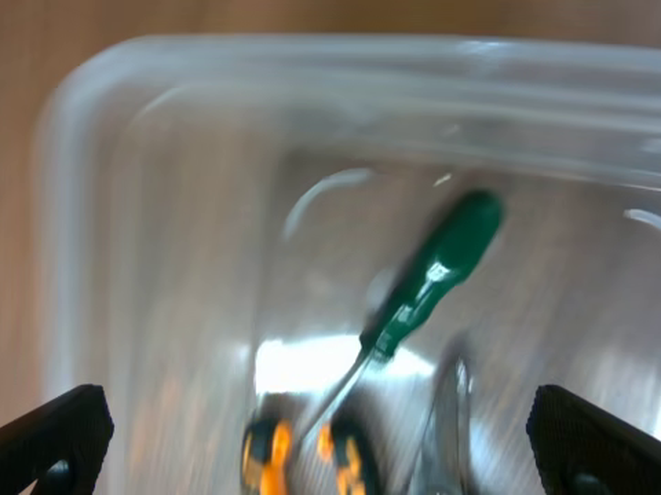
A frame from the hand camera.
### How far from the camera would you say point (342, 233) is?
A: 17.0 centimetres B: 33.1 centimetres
A: 17.0 centimetres

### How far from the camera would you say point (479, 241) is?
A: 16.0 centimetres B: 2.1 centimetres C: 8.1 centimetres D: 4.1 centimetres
A: 16.0 centimetres

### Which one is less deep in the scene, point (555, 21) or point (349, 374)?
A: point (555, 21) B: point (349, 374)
A: point (555, 21)

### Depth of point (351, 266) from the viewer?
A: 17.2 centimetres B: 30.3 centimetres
A: 17.2 centimetres

